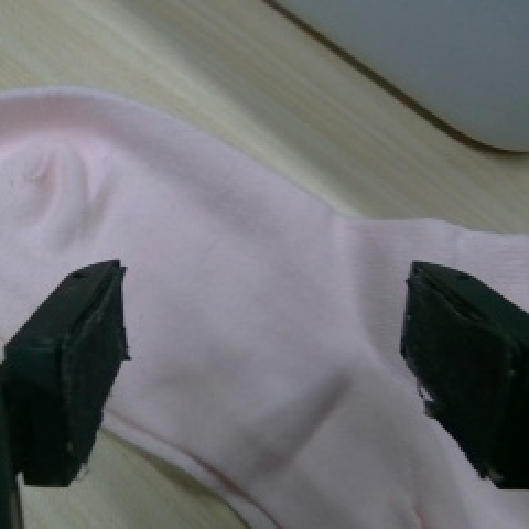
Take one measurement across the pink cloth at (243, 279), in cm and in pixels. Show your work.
Actual size ≈ 8.9 cm
Edges: (180, 465), (278, 177)
Size in pixels = √((278 - 180)² + (465 - 177)²) = 304 px
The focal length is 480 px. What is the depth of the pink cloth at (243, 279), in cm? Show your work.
Distance from the camera = focal length × actual size / size in pixels = 480 × 8.9 / 304 = 14.1 cm
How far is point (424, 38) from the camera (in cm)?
14.0
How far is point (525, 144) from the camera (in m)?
0.148
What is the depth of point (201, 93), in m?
0.166
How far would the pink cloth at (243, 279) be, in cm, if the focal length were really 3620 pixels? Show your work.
Distance from the camera = focal length × actual size / size in pixels = 3620 × 8.9 / 304 = 106.0 cm
